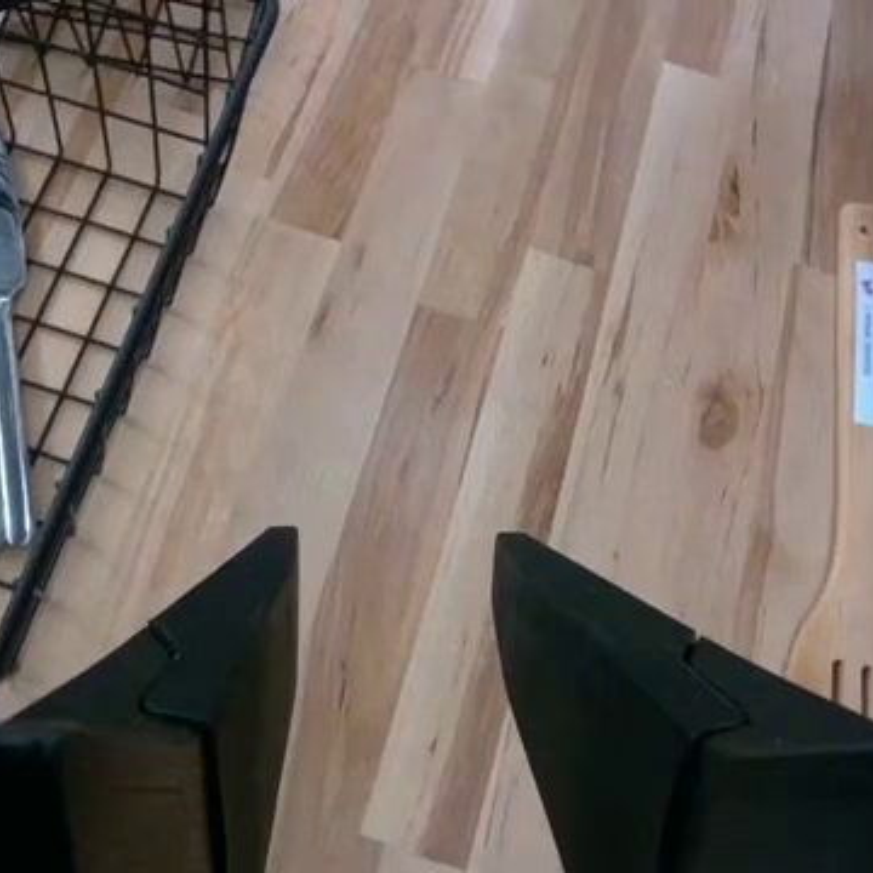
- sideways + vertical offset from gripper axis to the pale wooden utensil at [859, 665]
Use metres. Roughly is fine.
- Go 0.22 metres to the right and 0.15 metres down.
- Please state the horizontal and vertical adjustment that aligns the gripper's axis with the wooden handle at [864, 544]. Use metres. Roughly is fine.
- To line the gripper up with the wooden handle at [864, 544] in its own frame, it should move 0.23 metres to the right and 0.11 metres down.
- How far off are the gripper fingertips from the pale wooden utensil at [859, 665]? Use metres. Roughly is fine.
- 0.33 metres from the fingertips.
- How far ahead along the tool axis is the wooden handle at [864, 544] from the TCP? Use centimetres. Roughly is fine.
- About 22 centimetres.
